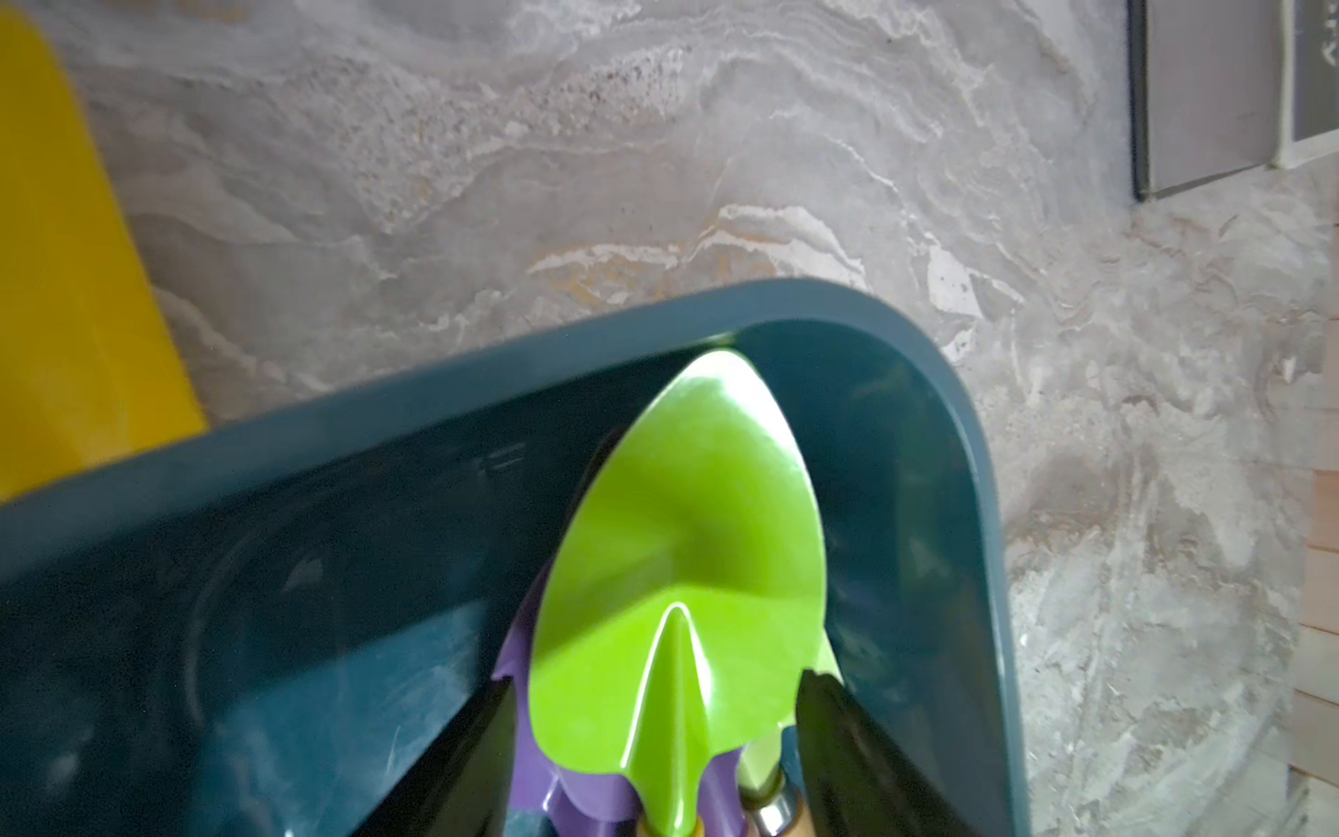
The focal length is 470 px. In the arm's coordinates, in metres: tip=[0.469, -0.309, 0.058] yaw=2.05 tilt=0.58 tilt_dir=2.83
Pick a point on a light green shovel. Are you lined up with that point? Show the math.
Light green shovel: at (681, 612)
Going straight down, the gripper lands at: (632, 658)
Offset right in the image ≈ 0.011 m
Offset up in the image ≈ 0.009 m
Image right, in the arm's axes = (cos(yaw), sin(yaw)) = (cos(2.05), sin(2.05)) = (-0.461, 0.887)
Image up, in the arm's axes = (-sin(yaw), cos(yaw)) = (-0.887, -0.461)
Move = offset right × image right + offset up × image up = 0.011 × (-0.461, 0.887) + 0.009 × (-0.887, -0.461) = (-0.013, 0.006) m
Target = tip + move = (0.469, -0.309) + (-0.013, 0.006) = (0.456, -0.303) m
Length of the move = √((-0.013)² + 0.006²) = 0.014 m
Lined up (within 0.02 m)? 0.014 < 0.02, so yes
